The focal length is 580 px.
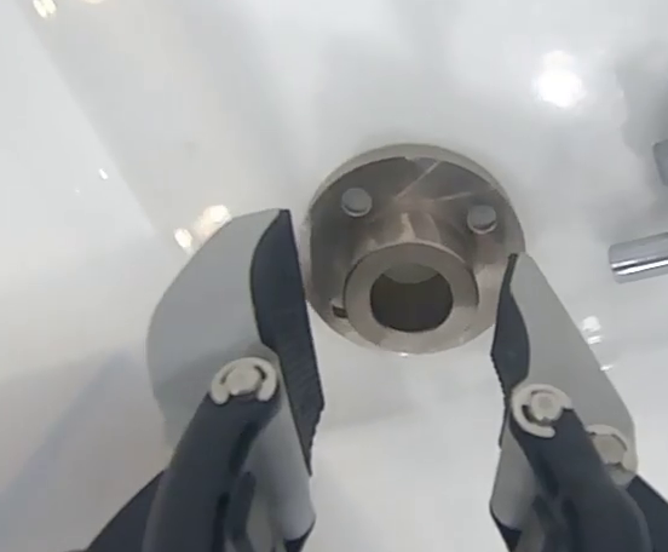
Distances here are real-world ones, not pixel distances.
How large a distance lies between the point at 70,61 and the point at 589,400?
4.99 inches

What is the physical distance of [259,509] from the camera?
0.284ft

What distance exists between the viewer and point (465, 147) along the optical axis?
132mm

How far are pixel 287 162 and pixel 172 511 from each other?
85 mm

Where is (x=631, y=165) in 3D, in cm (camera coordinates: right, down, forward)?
(6.9, -2.6, 13.1)

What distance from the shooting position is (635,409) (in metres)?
0.167

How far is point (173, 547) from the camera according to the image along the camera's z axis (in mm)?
72

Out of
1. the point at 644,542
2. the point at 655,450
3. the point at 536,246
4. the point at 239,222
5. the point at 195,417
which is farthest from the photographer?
the point at 655,450

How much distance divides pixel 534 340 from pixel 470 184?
0.041 meters

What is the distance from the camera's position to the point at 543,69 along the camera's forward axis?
123 mm

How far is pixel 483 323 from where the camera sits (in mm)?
137

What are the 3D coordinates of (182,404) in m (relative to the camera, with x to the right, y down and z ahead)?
(-0.026, 0.022, 0.100)

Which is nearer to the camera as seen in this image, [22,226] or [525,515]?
[525,515]

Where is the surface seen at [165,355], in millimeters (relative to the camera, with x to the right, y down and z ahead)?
(-30, 14, 104)

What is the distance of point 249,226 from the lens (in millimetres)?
121

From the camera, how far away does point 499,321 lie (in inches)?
4.64

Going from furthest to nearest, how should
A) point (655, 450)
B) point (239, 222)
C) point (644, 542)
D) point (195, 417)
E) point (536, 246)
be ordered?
point (655, 450)
point (536, 246)
point (239, 222)
point (195, 417)
point (644, 542)

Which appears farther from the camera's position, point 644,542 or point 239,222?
point 239,222

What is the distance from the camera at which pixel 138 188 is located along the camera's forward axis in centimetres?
14.3

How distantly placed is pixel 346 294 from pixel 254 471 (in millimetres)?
54

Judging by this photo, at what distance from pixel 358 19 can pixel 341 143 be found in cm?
2.7

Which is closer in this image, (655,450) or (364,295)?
(364,295)
